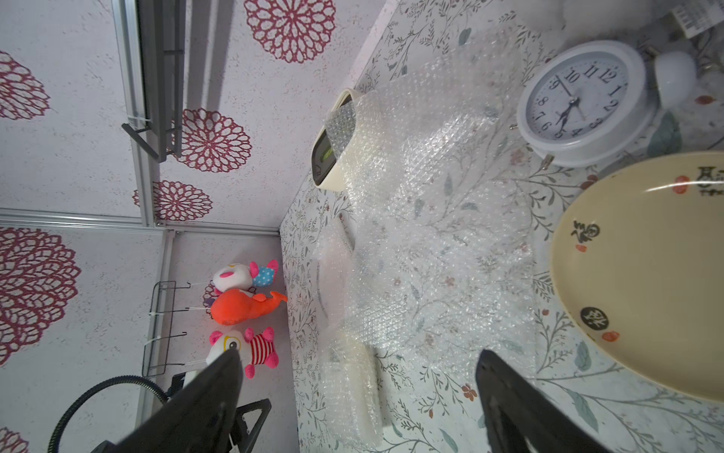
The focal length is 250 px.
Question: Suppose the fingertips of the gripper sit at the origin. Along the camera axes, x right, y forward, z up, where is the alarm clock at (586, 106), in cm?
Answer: (18.4, 11.0, 13.8)

